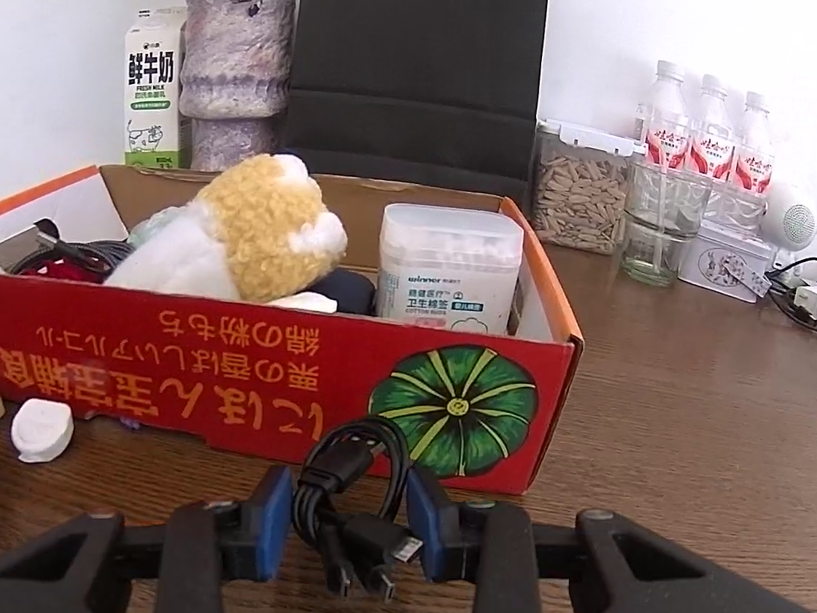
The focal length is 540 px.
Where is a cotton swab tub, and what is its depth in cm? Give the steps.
Pixel: (448, 261)
Edge pixels: (379, 262), (517, 275)
Size in the image = √((517 − 379)² + (275 − 262)²) = 139 px
Physical size ≈ 6.4 cm
Distance = focal length × physical size / size in the image = 540 × 6.4 / 139 = 24.9 cm
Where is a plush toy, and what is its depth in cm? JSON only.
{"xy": [262, 239], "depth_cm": 20.4}
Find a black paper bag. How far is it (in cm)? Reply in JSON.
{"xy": [422, 42], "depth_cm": 46.7}
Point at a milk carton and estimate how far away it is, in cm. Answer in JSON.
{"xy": [152, 101], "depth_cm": 57.0}
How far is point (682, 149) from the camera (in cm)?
48.8
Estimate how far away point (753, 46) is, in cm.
43.9
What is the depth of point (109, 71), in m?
0.66
